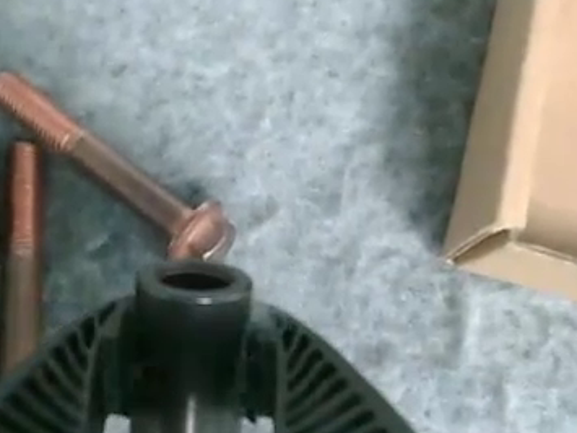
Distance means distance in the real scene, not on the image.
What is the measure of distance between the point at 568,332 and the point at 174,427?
106mm

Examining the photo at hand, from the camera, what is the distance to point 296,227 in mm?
184

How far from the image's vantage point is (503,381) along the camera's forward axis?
17.9 cm

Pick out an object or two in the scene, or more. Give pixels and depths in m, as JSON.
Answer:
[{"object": "box", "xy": [537, 119], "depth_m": 0.150}]

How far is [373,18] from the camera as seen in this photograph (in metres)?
0.198

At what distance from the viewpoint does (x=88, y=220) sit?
0.181m

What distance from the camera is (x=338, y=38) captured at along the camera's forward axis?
0.196 m

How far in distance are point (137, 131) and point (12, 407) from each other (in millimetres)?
102

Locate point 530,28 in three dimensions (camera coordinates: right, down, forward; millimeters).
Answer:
(50, -39, 154)

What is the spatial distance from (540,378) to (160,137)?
0.358 ft

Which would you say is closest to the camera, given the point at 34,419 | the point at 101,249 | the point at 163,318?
the point at 34,419

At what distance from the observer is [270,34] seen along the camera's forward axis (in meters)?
0.195

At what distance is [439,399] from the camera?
0.177 metres

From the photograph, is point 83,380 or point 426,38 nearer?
point 83,380

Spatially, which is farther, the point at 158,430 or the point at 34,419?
the point at 158,430

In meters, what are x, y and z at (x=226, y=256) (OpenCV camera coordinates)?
(-0.015, 0.010, 0.180)

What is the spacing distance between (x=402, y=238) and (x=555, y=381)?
1.89 inches

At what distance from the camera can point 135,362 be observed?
0.398 ft
